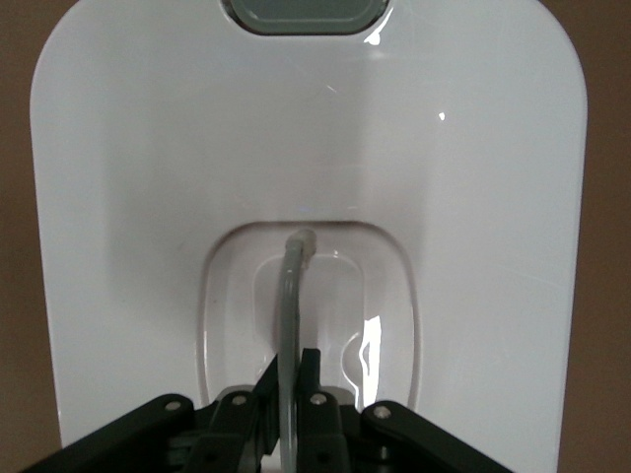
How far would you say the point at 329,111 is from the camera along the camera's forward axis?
0.501 ft

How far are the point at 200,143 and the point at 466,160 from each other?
0.356ft

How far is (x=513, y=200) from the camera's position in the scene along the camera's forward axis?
0.16 metres

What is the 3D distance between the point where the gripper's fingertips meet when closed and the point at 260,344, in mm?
23

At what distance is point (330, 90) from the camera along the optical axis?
151 millimetres

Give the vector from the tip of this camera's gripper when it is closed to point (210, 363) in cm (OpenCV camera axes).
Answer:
(-3.7, -0.8, 0.4)

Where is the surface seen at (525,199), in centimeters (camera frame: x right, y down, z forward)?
(8.6, -1.7, 15.7)

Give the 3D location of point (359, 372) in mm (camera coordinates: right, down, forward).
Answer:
(18, 59, 171)

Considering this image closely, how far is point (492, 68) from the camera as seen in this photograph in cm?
15.1

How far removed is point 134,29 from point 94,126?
0.04 metres

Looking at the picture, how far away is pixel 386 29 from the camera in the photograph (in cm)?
14.7

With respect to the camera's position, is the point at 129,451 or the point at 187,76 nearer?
the point at 129,451

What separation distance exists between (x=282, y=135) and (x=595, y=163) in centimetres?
14.5

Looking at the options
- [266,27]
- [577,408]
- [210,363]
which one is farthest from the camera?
[577,408]

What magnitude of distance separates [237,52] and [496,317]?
155 millimetres

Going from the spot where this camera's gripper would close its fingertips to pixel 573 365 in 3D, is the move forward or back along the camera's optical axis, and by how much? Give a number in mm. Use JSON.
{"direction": "forward", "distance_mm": 30}

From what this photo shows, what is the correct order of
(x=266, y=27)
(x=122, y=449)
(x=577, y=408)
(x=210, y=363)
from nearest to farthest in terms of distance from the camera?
(x=122, y=449), (x=266, y=27), (x=210, y=363), (x=577, y=408)

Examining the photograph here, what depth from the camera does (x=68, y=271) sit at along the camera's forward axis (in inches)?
6.25

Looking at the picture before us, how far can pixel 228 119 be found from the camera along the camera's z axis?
6.04 inches

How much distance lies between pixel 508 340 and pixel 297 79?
0.471 ft

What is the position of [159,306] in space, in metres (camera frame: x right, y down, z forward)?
(-0.068, 0.028, 0.163)

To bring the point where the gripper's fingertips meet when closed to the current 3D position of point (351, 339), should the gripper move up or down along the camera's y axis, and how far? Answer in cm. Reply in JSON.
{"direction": "up", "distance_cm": 1.9}

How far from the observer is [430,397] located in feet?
0.57

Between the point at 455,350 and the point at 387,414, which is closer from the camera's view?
the point at 387,414

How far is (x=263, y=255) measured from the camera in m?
0.16

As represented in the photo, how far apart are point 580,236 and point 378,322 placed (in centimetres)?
10.6

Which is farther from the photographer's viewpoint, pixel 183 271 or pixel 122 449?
pixel 183 271
